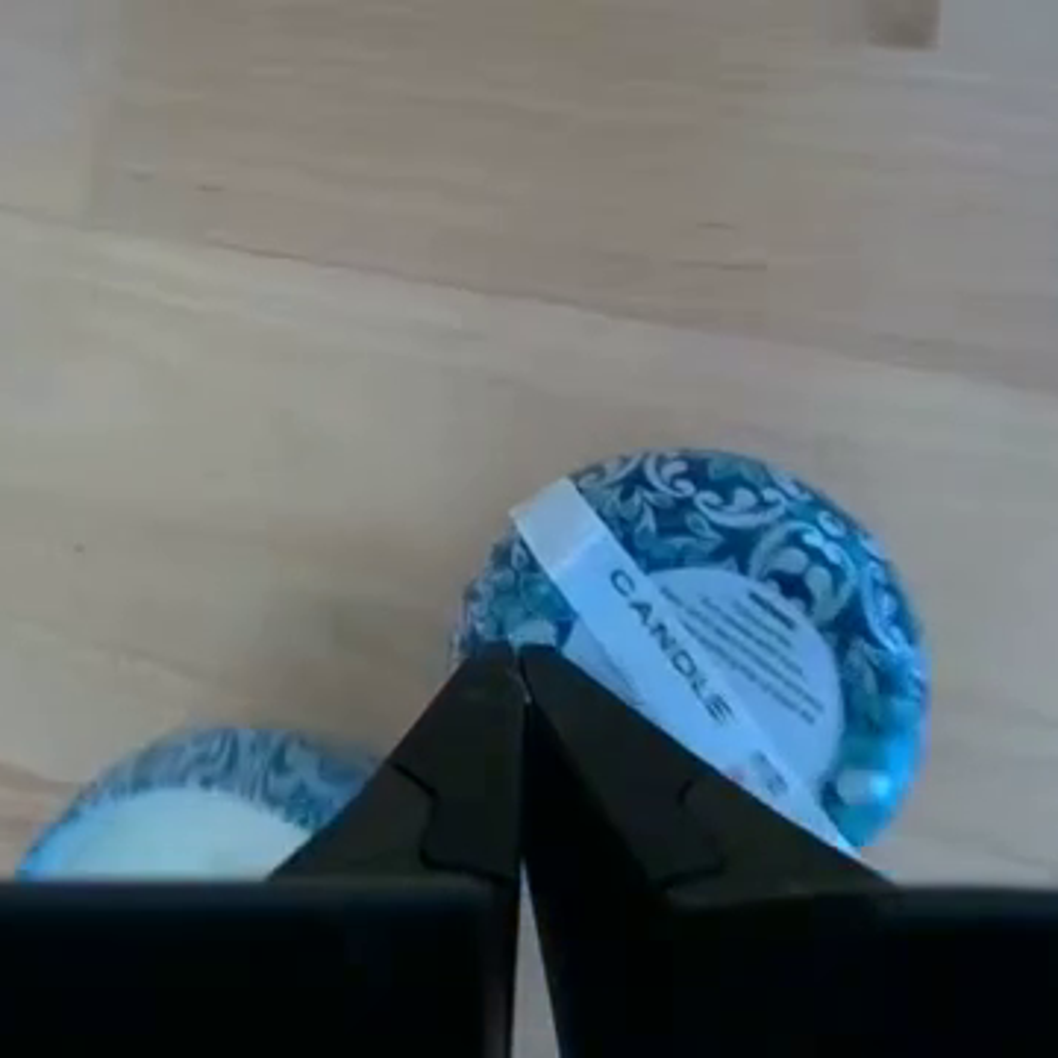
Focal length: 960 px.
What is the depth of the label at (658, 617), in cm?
11.7
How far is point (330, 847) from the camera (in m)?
0.062
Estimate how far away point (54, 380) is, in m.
0.163
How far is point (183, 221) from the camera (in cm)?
15.9
